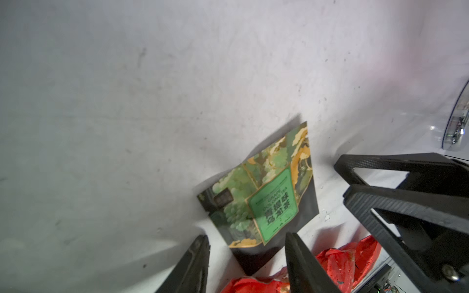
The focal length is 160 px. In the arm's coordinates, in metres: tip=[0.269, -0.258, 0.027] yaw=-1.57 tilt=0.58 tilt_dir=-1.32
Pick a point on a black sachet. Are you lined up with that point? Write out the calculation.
Black sachet: at (261, 202)
Where the gripper would land: (234, 229)
Offset right in the image ≈ 0.020 m
Offset up in the image ≈ 0.011 m
Image right, in the arm's axes = (cos(yaw), sin(yaw)) = (cos(-1.57), sin(-1.57)) = (0.001, -1.000)
Image up, in the arm's axes = (-sin(yaw), cos(yaw)) = (1.000, 0.001)
Move = offset right × image right + offset up × image up = 0.020 × (0.001, -1.000) + 0.011 × (1.000, 0.001) = (0.011, -0.020) m
Target = tip + move = (0.269, -0.258) + (0.011, -0.020) = (0.280, -0.278) m
Distance to move = √(0.011² + (-0.020)²) = 0.023 m
Lined up (within 0.02 m)? 0.023 ≥ 0.02, so no
